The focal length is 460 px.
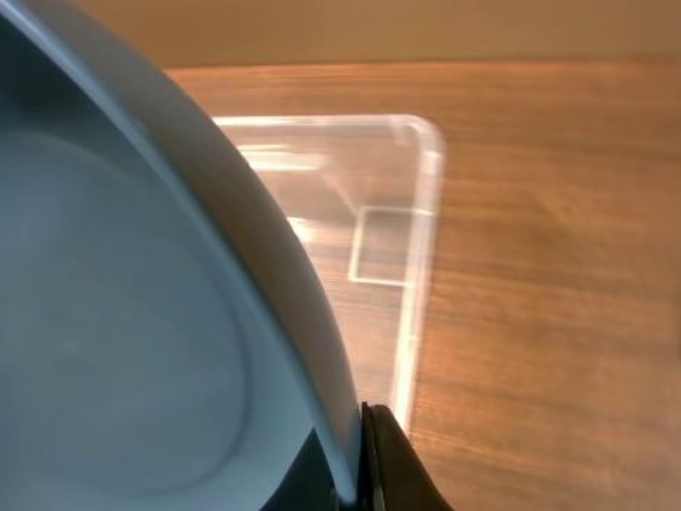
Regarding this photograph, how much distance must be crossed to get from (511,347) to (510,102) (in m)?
0.238

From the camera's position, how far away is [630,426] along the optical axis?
0.335 meters

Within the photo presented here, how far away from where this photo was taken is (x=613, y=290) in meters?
0.366

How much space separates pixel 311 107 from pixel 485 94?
0.615ft

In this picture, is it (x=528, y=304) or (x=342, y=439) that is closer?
(x=342, y=439)

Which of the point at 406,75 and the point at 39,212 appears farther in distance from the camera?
the point at 406,75

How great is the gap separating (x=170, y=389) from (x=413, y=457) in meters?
0.082

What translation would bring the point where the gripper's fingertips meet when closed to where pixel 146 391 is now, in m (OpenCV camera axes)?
(-0.058, 0.003, 0.035)

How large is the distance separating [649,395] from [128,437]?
362 mm

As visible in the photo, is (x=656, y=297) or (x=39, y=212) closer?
(x=39, y=212)

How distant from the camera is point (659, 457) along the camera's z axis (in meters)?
0.323

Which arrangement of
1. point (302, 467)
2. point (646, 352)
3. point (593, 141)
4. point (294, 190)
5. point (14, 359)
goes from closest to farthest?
point (302, 467) → point (14, 359) → point (646, 352) → point (593, 141) → point (294, 190)

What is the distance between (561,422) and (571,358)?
1.99 inches

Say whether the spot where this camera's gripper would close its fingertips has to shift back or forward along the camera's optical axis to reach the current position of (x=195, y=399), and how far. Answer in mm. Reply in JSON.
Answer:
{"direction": "forward", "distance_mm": 30}

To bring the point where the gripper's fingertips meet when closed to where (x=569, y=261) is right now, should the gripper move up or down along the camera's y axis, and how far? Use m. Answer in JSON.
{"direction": "up", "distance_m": 0.029}

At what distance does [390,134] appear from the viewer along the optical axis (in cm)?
47.1

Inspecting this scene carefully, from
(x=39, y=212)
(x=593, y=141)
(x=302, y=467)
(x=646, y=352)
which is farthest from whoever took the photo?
(x=593, y=141)

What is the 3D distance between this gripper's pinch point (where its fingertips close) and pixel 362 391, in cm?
31.8

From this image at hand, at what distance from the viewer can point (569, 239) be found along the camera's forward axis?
1.274ft

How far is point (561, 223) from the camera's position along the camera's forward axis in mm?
395

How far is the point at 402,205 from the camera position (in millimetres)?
443

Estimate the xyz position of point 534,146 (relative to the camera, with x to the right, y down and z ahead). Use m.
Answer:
(0.183, -0.102, 0.423)

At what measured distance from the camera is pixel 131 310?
0.397 ft

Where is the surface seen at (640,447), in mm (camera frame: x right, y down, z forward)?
(224, 143, 329)

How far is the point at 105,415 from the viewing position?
0.138m

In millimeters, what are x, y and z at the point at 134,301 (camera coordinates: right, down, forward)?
(-52, 12, 120)

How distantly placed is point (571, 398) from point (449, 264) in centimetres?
14.7
